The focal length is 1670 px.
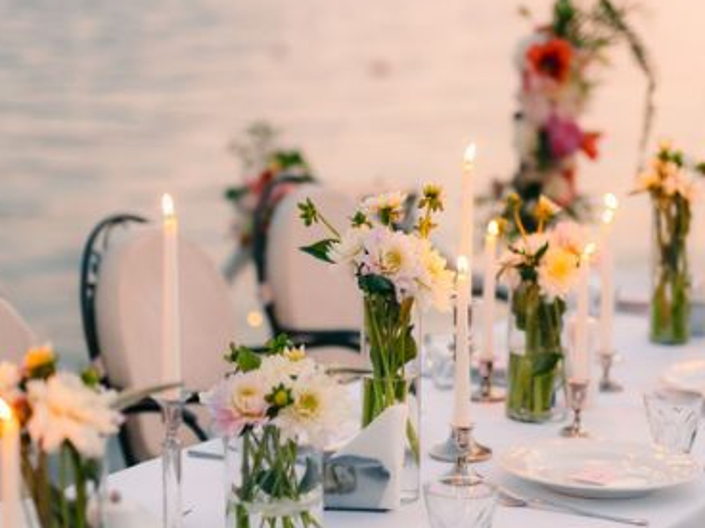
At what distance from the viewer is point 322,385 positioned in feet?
6.14

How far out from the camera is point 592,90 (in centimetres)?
442

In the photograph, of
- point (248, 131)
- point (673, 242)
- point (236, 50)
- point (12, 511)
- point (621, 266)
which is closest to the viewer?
point (12, 511)

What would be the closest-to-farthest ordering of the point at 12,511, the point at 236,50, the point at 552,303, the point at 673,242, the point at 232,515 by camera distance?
the point at 12,511 < the point at 232,515 < the point at 552,303 < the point at 673,242 < the point at 236,50

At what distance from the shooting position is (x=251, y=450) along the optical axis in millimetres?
1891

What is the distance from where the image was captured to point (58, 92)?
13.2m

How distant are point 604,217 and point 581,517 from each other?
68 cm

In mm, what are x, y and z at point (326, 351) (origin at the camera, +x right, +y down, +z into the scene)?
(-61, 207, 3967)

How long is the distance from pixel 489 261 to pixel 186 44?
1348 cm

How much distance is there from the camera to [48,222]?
388 inches

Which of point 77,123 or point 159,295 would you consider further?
point 77,123

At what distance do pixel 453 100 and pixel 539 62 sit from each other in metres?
10.1

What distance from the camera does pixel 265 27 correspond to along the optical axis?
17.5 metres

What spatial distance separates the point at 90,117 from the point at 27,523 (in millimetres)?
11635

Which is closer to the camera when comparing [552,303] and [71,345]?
[552,303]

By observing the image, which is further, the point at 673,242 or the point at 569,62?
the point at 569,62

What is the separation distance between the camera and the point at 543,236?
2567 mm

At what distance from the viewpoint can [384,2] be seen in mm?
19781

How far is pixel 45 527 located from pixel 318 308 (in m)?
2.39

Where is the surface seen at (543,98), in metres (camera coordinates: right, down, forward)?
(0.50, -0.43, 4.36)

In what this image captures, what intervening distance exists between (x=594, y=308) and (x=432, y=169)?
25.9 ft

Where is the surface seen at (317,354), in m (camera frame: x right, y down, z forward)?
(-0.08, 0.21, 3.91)

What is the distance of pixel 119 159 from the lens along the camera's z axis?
11.2m
